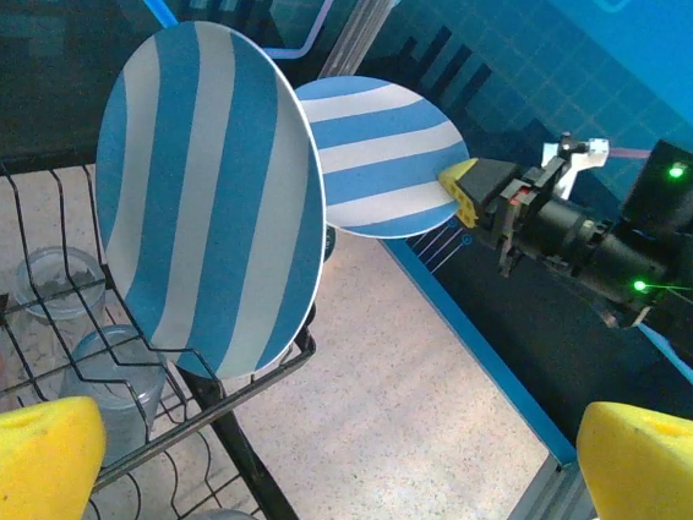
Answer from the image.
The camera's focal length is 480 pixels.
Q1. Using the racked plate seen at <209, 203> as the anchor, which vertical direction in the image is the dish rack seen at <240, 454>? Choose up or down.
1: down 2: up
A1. 1

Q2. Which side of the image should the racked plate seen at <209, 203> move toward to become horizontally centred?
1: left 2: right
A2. 2

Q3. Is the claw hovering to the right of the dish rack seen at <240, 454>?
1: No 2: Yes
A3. 2

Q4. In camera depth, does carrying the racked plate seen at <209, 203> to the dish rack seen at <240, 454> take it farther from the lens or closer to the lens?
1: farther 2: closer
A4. 1

